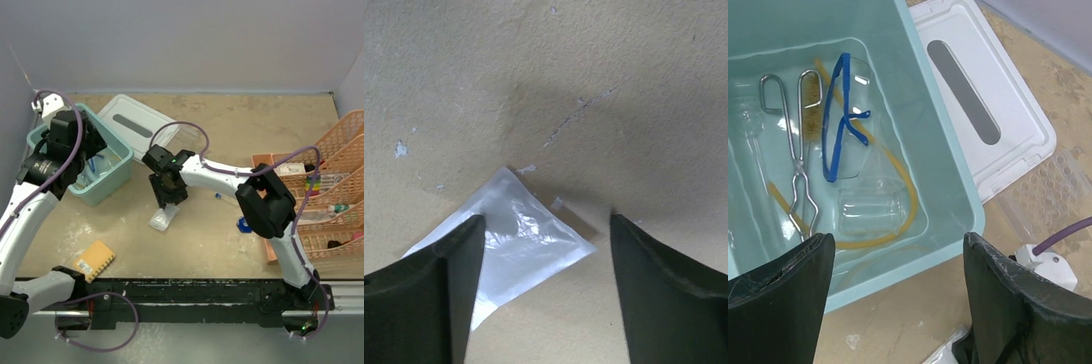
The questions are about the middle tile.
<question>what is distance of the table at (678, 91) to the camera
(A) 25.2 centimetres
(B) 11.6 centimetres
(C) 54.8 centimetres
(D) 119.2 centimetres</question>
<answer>B</answer>
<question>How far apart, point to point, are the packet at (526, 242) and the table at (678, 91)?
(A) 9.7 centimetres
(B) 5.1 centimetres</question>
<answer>A</answer>
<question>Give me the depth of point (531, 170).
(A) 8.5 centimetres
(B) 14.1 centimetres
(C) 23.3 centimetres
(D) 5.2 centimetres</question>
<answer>B</answer>
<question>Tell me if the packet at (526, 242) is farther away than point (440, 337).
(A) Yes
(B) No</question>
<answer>A</answer>
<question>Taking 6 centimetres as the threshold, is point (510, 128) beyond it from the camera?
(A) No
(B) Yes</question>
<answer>B</answer>
